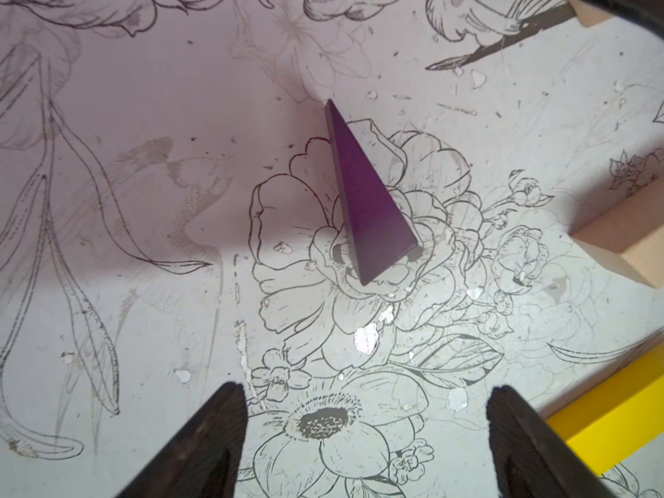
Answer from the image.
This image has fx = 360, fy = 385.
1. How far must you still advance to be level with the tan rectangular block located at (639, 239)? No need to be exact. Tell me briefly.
Around 7 cm to go.
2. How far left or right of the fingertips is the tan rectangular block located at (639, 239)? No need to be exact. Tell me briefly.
Approximately 11 cm to the right.
